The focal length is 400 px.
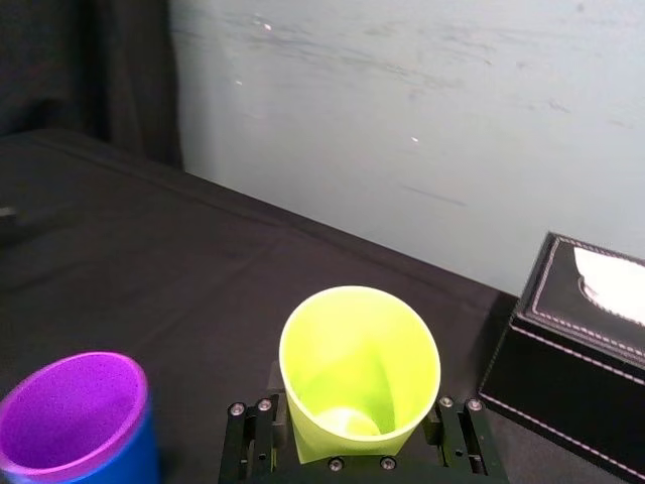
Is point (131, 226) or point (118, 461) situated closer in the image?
point (118, 461)

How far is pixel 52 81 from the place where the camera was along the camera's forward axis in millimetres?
698

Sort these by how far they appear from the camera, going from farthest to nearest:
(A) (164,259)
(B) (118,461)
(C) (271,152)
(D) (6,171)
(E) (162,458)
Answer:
1. (C) (271,152)
2. (D) (6,171)
3. (A) (164,259)
4. (E) (162,458)
5. (B) (118,461)

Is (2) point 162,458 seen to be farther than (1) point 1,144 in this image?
No

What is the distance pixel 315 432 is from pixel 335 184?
690mm

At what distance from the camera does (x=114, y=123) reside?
82.4 centimetres

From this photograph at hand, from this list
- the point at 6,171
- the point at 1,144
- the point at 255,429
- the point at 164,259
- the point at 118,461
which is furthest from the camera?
the point at 1,144

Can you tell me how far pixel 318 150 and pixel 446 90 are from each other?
27.5 centimetres

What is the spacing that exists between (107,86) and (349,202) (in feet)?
1.746

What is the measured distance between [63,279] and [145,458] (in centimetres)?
26.8

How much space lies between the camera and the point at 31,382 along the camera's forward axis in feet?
0.649

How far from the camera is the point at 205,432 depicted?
277 millimetres

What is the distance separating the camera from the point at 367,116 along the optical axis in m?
0.692

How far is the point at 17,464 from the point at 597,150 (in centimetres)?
65.2

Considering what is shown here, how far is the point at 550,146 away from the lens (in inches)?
21.80

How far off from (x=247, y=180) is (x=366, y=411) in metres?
0.814

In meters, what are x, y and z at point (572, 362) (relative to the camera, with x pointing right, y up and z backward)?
(0.153, -0.071, -0.244)

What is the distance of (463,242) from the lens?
27.48 inches

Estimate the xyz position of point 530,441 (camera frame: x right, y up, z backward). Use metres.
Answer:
(0.147, -0.139, -0.283)

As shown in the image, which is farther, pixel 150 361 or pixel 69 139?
pixel 69 139

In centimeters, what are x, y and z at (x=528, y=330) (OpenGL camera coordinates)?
(12.9, -5.2, -25.1)

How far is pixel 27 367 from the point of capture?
0.312 meters

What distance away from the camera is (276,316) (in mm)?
373
